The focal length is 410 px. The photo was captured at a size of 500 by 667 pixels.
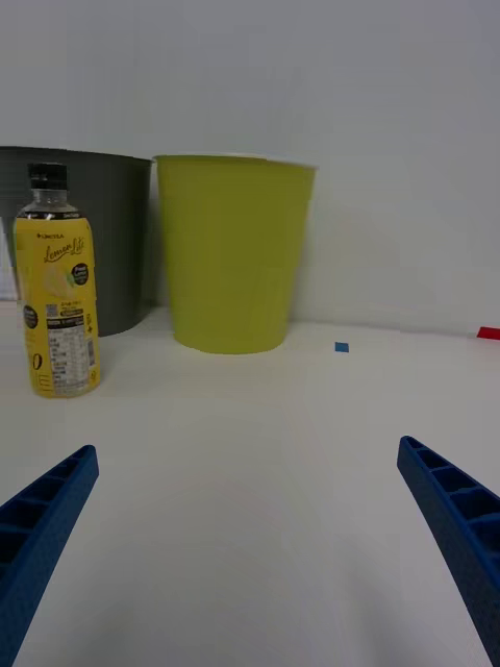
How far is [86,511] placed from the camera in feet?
0.838

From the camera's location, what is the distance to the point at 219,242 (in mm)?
463

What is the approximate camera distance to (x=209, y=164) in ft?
1.400

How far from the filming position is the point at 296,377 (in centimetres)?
46.4

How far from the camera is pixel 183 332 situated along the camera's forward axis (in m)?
0.533

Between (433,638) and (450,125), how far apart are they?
580 millimetres

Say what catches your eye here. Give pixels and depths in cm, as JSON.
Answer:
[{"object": "plastic bottle", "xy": [58, 294], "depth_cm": 34.7}]

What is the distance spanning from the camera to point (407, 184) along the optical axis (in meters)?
0.577

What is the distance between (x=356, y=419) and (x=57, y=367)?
0.279 metres

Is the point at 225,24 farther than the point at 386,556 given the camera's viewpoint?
Yes

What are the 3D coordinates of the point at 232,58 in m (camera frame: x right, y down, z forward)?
(-0.021, -0.373, 0.548)

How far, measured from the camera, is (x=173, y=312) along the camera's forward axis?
1.801 feet

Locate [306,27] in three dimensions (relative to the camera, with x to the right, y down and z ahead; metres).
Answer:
(0.076, -0.399, 0.525)

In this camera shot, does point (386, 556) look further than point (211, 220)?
No

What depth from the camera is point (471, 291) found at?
0.620m

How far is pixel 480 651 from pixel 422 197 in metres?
0.539

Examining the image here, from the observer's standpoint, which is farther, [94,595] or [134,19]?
[134,19]

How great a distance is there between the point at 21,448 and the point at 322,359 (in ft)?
1.134
